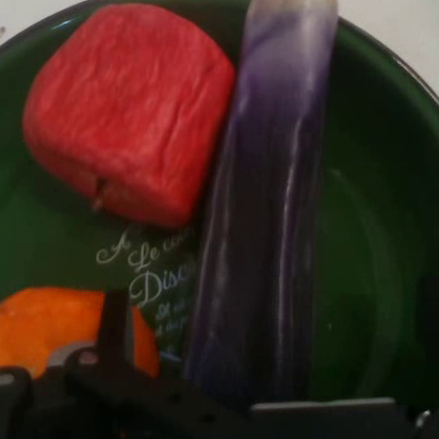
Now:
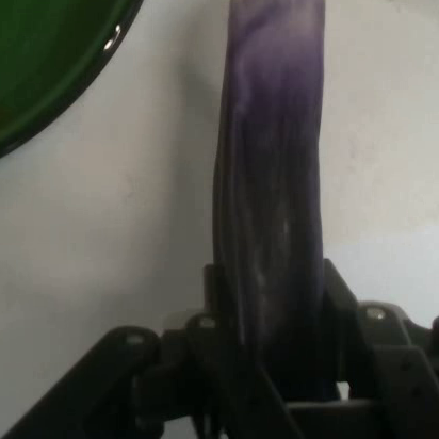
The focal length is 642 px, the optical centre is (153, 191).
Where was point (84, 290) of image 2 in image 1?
out of view
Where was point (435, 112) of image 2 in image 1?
out of view
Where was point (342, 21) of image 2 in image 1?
out of view
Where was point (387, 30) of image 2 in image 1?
out of view
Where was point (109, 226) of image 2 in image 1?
out of view
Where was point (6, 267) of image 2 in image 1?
out of view
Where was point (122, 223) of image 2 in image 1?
out of view
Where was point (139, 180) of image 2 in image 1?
out of view
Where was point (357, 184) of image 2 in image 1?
out of view
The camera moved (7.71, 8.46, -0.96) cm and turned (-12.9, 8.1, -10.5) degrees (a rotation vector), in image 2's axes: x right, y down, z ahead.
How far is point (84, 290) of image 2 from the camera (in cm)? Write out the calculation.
Match in image 1: out of view, so can't triangulate
Depth ≈ 24.0 cm
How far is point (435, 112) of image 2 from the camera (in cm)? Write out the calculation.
Match in image 1: out of view, so can't triangulate
Depth ≈ 24.0 cm
